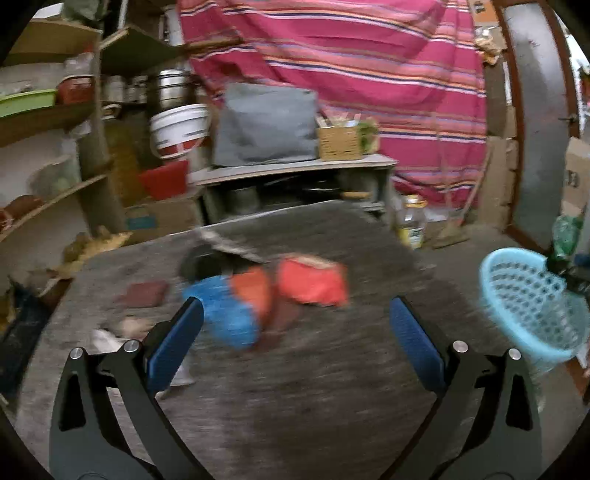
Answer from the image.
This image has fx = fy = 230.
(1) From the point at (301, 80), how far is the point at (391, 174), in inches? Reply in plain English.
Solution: The estimated distance from the point at (391, 174) to the point at (301, 80) is 26.5 inches.
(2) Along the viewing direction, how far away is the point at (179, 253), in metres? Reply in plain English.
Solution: From the lens, the point at (179, 253) is about 0.416 metres away.
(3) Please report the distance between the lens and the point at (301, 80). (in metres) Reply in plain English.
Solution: Seen from the camera, the point at (301, 80) lies at a depth of 0.971 metres.
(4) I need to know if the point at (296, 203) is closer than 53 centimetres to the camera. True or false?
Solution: false
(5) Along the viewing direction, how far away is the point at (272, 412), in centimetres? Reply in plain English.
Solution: The point at (272, 412) sits 15.3 centimetres from the camera.
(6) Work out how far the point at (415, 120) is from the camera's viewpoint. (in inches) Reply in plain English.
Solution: The estimated depth of the point at (415, 120) from the camera is 42.5 inches.
